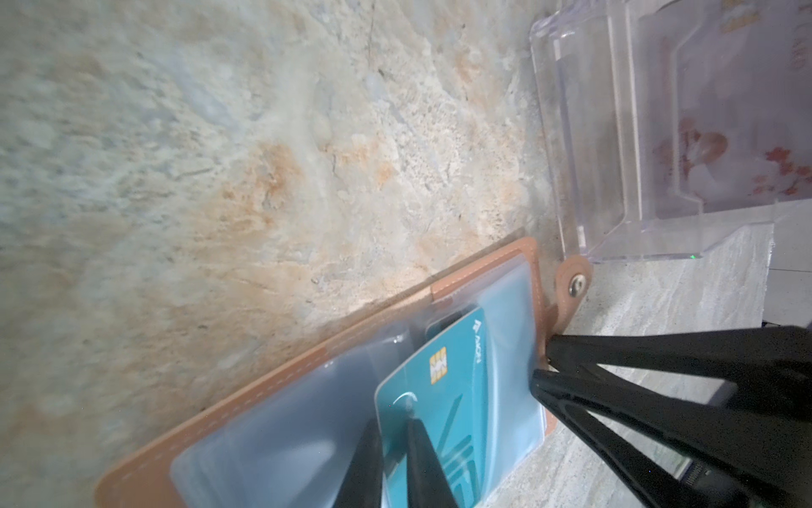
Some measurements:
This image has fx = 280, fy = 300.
### In the tool frame, what's the up/down move from the current aim to the teal credit card at pixel x=435, y=388? Give it in cm.
up: 0.2 cm

### Can you see if the teal credit card at pixel x=435, y=388 is left of the fingertips?
A. Yes
B. No
B

### Is the teal credit card at pixel x=435, y=388 beyond where the jaws end up after a 3 cm advance along their pointing direction?
A. No
B. Yes
A

